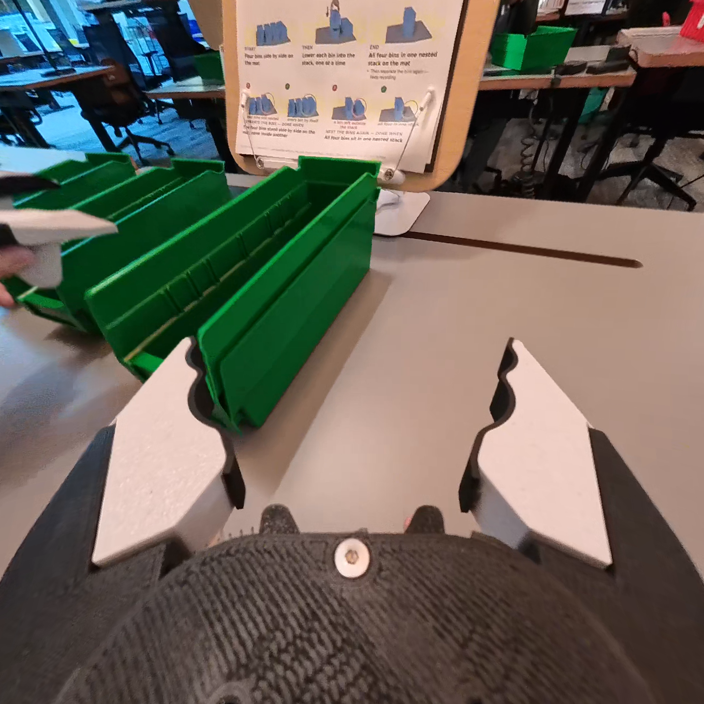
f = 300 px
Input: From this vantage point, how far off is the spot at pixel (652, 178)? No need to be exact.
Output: Roughly 182 centimetres from the viewpoint.
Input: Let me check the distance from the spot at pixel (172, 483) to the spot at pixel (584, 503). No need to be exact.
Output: Around 9 centimetres.
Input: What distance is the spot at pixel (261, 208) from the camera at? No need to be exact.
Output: I'd estimate 31 centimetres.
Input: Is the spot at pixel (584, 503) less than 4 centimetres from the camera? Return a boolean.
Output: False
